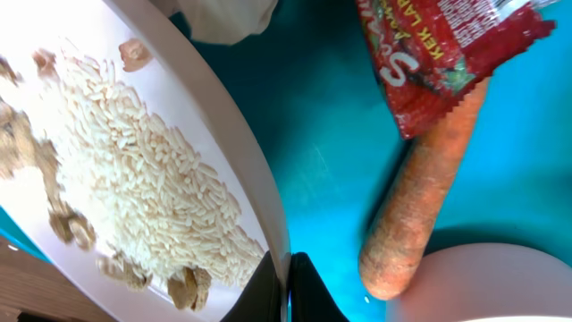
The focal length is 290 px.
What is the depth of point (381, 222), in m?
0.133
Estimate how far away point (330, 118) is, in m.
0.126
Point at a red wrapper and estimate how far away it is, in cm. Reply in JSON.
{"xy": [441, 41], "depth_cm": 9.1}
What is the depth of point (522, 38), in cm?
9.1
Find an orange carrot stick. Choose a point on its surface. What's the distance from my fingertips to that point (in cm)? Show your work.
Where the fingertips would meet: pixel (284, 264), depth ≈ 9.5 cm
Orange carrot stick: pixel (394, 247), depth ≈ 13.0 cm
Ahead = object depth − fingertip depth = 13.0 − 9.5 = 3.5 cm
Right of the fingertips ≈ 4.9 cm
Down from the fingertips ≈ 0.4 cm
Total distance = √(ahead² + right² + down²) = √(3.5² + 4.9² + 0.4²) = 6.0 cm
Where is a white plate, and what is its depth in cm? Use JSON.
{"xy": [223, 148], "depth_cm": 7.0}
